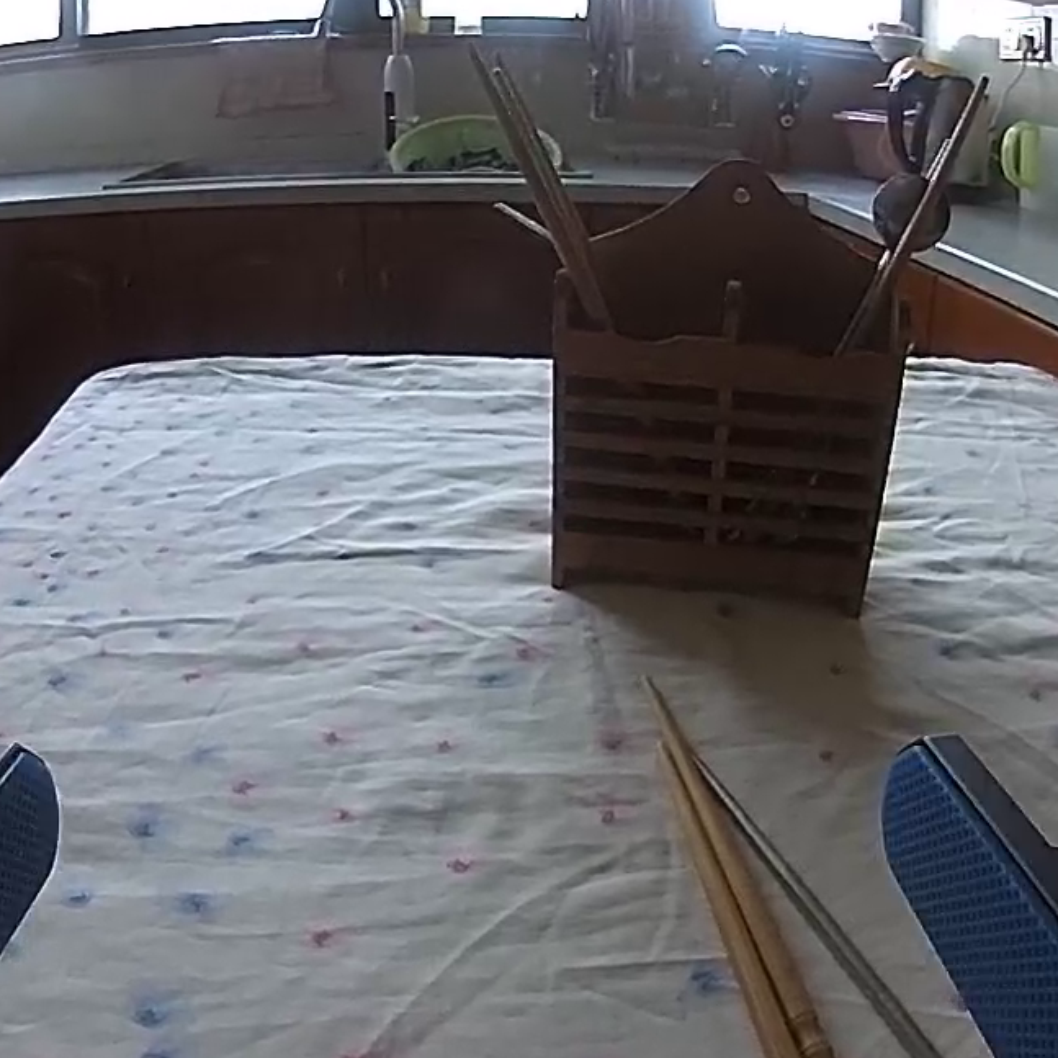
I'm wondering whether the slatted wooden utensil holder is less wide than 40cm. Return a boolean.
true
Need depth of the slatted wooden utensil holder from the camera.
The estimated depth of the slatted wooden utensil holder from the camera is 41.2cm.
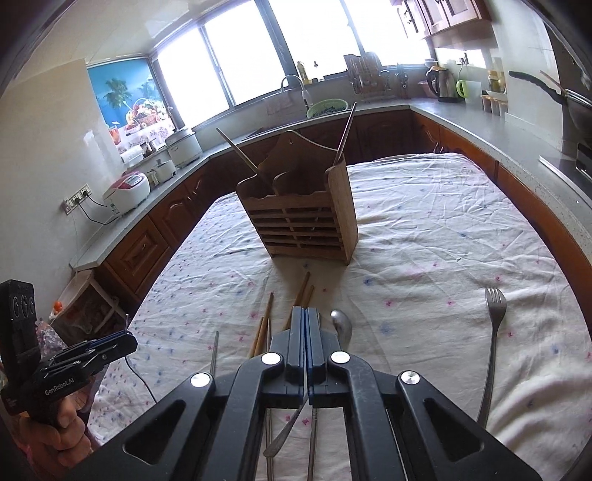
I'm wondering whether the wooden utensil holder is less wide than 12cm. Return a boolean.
false
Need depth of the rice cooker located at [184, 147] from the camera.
The estimated depth of the rice cooker located at [184, 147] from the camera is 150.8cm.
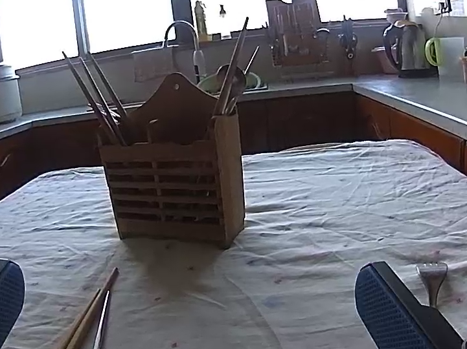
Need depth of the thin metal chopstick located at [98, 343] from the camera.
The estimated depth of the thin metal chopstick located at [98, 343] from the camera is 27.1cm.
